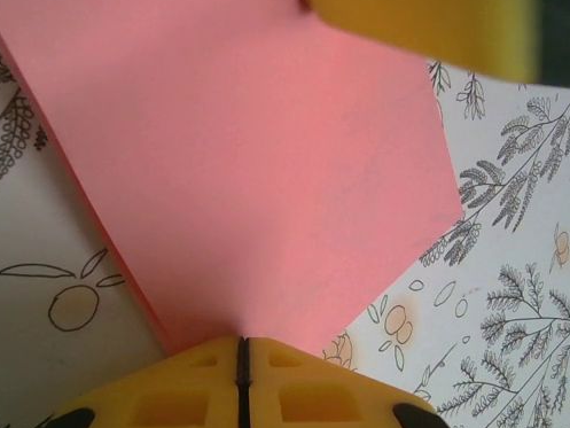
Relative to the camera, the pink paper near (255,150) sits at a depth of 92 millimeters.
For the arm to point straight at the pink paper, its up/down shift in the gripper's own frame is 40 millimeters up.
